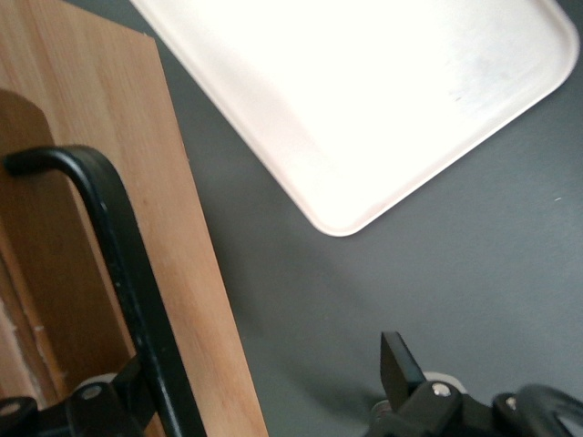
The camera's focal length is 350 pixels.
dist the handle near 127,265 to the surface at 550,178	35.4 centimetres
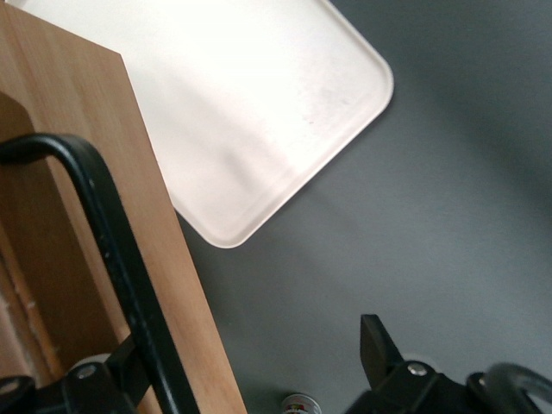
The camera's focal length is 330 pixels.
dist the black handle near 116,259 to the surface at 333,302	32.3 centimetres
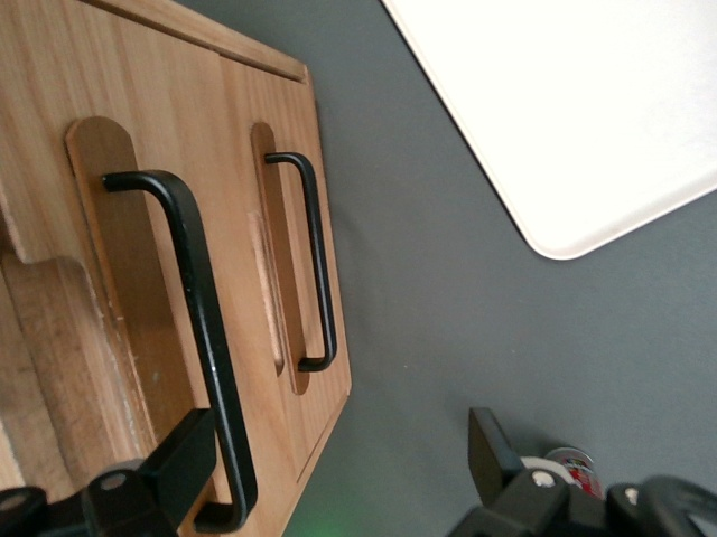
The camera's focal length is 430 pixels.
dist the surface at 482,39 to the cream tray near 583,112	10.6 centimetres
